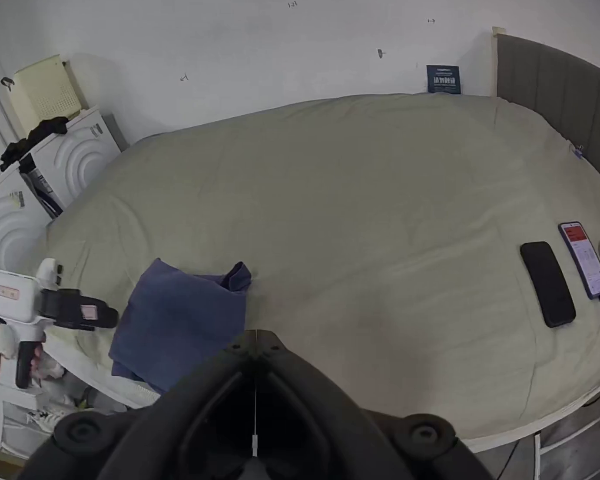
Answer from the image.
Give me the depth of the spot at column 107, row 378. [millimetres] 279 millimetres
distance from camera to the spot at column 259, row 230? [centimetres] 44.0 centimetres
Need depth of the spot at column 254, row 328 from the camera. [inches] 12.3 inches
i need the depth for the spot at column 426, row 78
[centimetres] 90.6 centimetres
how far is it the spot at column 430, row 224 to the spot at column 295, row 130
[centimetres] 54.8 centimetres
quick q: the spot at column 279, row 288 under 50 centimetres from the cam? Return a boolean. true
